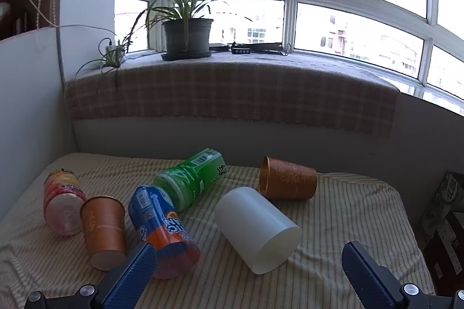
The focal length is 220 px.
From the camera's view, is the claim 'the brown paper cup at (282, 179) is not right of the green bottle cup at (185, 180)' mistaken?
Yes
If a laser pointer's dot moved from the green bottle cup at (185, 180) to the white cup at (260, 232) on a screen displaying this picture, would it travel left or right?
Right
Were the photo printed and hung upside down on a wall, which of the green bottle cup at (185, 180) or the white cup at (260, 232) would be seen nearer the floor?
The green bottle cup
Of the statements the brown paper cup at (282, 179) is nearer or the white cup at (260, 232) is nearer, regarding closeness to the lens, which one is an error?
The brown paper cup is nearer
